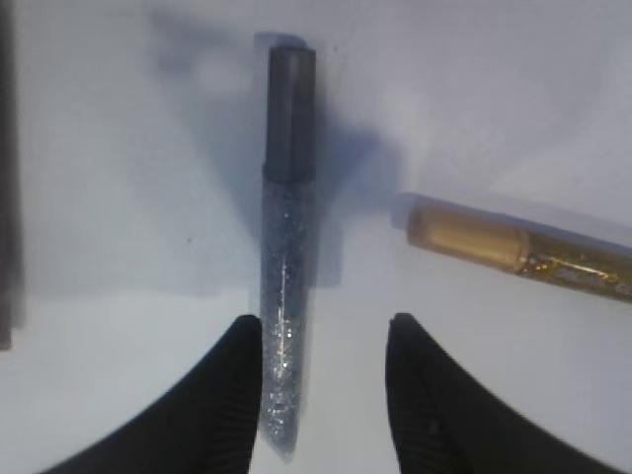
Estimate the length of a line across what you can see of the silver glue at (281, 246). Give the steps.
Real span ≈ 1.5 cm
Edge pixels: (261, 246), (312, 247)
Apparent span = √((312 - 261)² + (247 - 246)²) = 51 px
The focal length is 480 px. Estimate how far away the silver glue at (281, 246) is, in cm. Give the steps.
Depth = focal length × real span / apparent span = 480 × 1.5 / 51 = 14.1 cm
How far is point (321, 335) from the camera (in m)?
0.156
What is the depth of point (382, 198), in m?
0.139
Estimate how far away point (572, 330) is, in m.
0.164
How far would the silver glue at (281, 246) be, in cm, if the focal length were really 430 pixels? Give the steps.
Depth = focal length × real span / apparent span = 430 × 1.5 / 51 = 12.6 cm
